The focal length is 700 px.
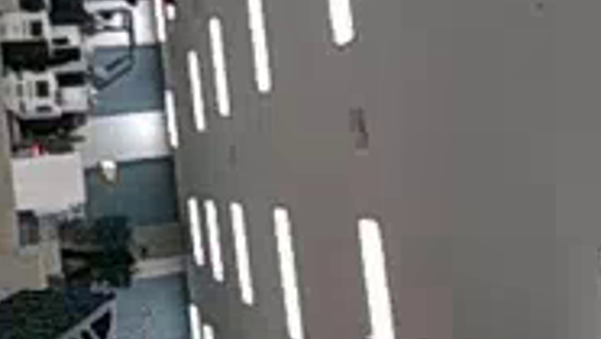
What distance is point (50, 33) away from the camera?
968.4 cm

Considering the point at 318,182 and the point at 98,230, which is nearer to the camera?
the point at 318,182

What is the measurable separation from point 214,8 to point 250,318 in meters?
3.95

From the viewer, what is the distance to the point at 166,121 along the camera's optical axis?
15.96 meters

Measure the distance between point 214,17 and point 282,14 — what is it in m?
3.16

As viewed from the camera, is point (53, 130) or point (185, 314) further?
point (185, 314)

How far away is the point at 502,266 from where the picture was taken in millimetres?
3055

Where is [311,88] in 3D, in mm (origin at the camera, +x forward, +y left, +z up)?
(5496, -95, 638)

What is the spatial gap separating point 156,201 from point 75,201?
268.36 inches

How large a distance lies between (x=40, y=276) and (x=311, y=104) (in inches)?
122.39

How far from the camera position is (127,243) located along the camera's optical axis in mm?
15556

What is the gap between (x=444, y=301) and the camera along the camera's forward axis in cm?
367.6

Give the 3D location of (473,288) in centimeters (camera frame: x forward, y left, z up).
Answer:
(333.5, -82.4, -56.6)

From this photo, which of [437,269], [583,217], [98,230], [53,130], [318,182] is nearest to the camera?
[583,217]

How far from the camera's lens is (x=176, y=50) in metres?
12.94

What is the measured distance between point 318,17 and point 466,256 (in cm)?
239.7

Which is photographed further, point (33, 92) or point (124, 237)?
point (124, 237)

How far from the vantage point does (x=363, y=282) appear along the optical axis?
15.950ft

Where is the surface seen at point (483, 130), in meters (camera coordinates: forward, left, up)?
(3.053, -0.810, 0.172)

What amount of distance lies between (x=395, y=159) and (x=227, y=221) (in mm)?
6162

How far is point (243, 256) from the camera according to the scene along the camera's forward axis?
897.5 centimetres

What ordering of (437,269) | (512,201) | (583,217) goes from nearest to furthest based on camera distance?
(583,217)
(512,201)
(437,269)

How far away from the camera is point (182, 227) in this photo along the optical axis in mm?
15895
